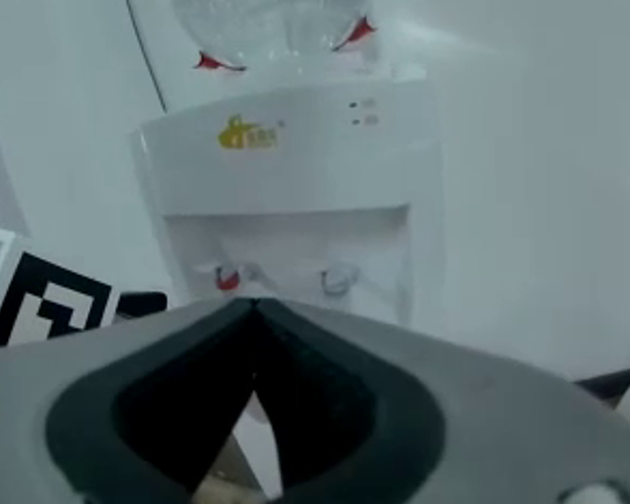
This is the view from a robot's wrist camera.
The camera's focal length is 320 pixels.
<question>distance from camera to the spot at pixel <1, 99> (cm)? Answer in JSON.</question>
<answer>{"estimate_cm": 43.1}</answer>
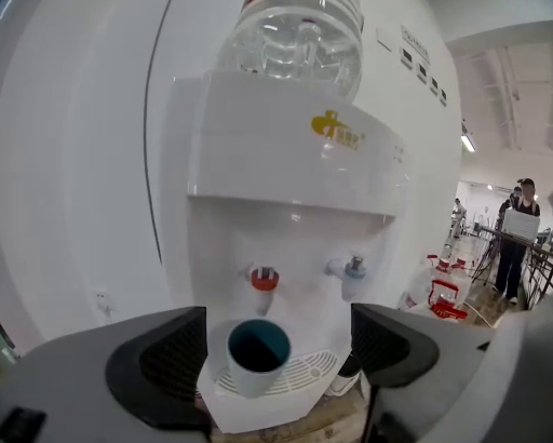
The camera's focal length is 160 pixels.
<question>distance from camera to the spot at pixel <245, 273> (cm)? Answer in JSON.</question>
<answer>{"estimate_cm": 19.0}</answer>
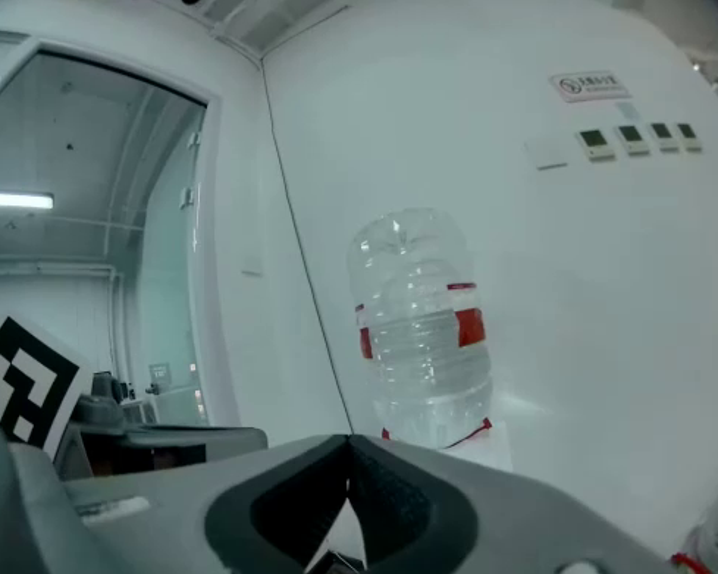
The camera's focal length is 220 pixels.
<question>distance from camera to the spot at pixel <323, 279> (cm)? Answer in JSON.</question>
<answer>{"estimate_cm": 75.3}</answer>
